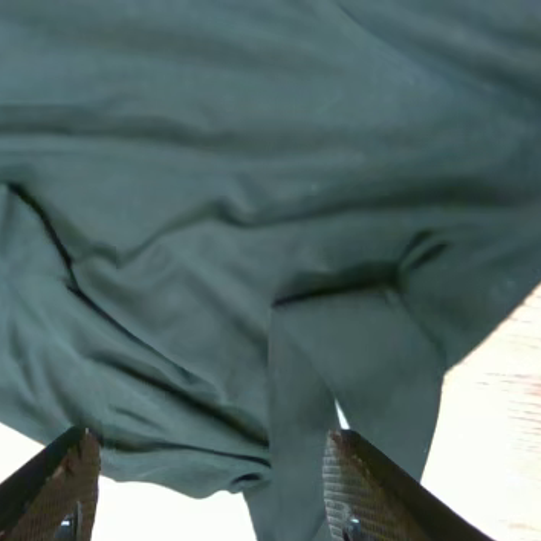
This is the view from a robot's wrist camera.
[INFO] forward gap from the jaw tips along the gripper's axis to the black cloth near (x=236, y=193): 21.3 cm
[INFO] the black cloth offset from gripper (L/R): right 1.4 cm
